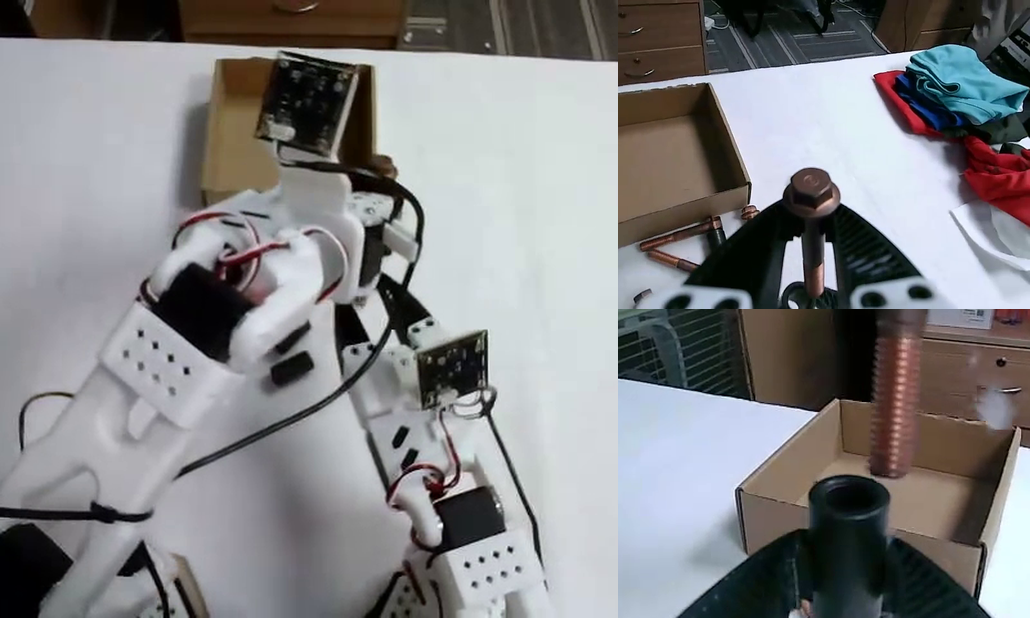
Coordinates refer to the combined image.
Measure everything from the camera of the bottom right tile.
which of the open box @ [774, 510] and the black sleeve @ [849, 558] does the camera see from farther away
the open box
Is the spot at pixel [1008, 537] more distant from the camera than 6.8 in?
yes
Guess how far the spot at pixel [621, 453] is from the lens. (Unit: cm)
about 46.5 cm
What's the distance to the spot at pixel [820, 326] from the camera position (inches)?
about 61.0 in
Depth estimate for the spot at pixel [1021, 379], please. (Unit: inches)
about 43.8 in
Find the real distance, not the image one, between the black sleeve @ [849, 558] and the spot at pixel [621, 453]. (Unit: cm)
about 39.4 cm
